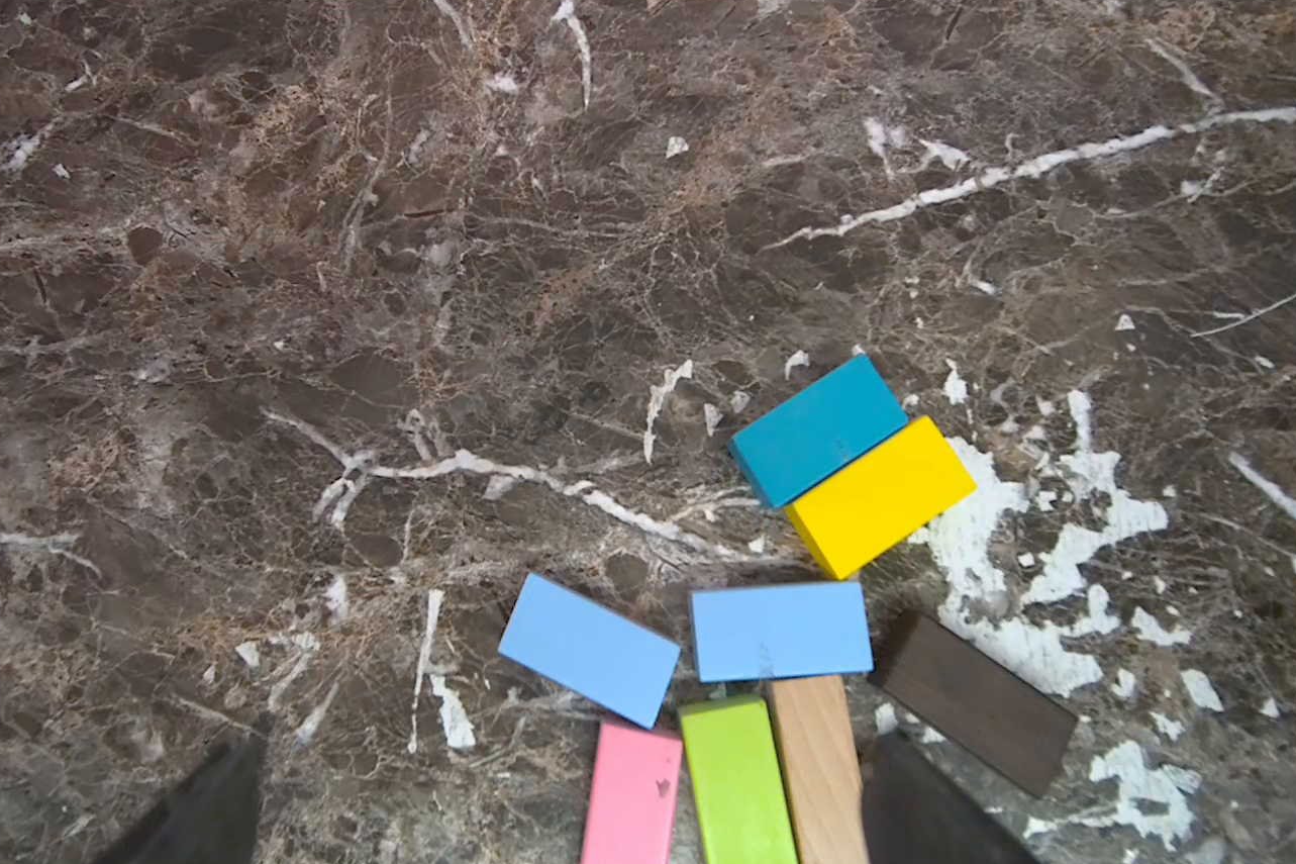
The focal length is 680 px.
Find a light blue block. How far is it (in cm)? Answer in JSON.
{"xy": [565, 636], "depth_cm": 24.5}
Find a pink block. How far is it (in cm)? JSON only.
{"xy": [638, 758], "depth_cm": 23.5}
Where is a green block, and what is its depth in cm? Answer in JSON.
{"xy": [726, 729], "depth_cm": 23.5}
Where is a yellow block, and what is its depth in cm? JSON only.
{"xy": [908, 480], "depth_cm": 24.8}
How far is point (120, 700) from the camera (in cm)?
26.5
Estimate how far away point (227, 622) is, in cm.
26.8
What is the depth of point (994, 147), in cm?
28.6
